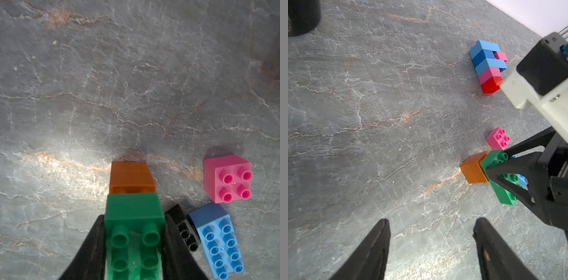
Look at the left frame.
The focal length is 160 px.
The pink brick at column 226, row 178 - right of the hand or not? Yes
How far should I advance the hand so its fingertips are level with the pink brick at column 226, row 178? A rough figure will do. Roughly 4 cm.
